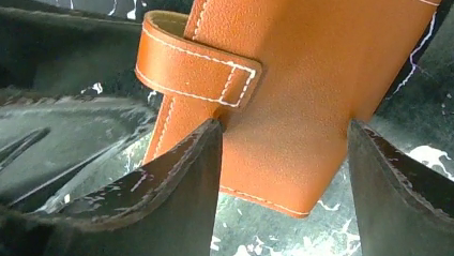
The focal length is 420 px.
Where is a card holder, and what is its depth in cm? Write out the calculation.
Position in the image: (300, 32)
Opposite edges: (189, 16), (369, 118)
Size in pixels = √((369 - 189)² + (118 - 16)²) = 207 px
Real size ≈ 7.2 cm
Distance = focal length × real size / size in pixels = 420 × 7.2 / 207 = 14.6 cm
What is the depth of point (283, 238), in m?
0.198
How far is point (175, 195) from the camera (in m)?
0.086
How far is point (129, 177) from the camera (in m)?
0.093
